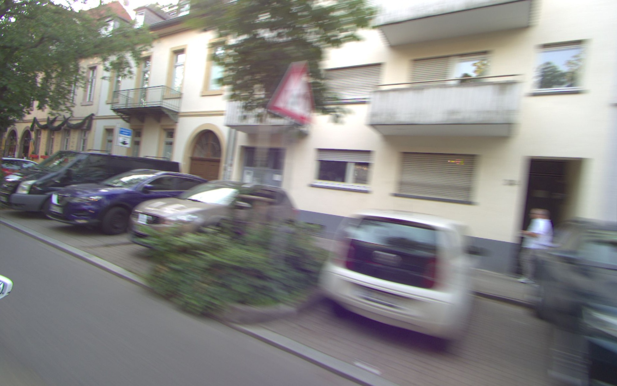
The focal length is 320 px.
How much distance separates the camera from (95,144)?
1910 centimetres

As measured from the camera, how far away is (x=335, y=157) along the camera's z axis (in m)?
10.8

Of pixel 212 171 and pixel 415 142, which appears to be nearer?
pixel 415 142

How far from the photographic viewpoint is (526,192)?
10321 millimetres

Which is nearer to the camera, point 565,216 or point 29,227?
point 29,227

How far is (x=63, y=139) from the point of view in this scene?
21.8 m

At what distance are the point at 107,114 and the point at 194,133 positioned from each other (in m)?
7.95

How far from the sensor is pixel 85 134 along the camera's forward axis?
19.9 meters

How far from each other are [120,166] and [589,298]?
1127 centimetres

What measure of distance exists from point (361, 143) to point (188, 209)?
619 centimetres

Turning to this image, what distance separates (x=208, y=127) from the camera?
1408 centimetres

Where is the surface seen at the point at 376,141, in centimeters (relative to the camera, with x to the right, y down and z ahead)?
(209, -184, 1001)

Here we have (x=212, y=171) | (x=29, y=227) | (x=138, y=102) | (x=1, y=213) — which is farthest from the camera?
(x=138, y=102)

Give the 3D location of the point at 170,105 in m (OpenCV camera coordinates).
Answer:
(-6.69, -4.40, 15.18)

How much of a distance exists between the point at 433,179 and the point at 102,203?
856 cm

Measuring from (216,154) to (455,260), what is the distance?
40.2 feet

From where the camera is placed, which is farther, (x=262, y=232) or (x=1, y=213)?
(x=1, y=213)

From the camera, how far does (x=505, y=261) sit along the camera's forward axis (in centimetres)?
806

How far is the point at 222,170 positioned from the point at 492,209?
9.88 m

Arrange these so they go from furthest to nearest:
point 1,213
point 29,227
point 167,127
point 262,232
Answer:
1. point 167,127
2. point 1,213
3. point 29,227
4. point 262,232

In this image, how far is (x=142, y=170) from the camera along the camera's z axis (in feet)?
31.2

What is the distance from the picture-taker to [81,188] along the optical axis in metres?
7.44

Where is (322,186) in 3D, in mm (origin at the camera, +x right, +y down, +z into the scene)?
(442, -491, 10849)
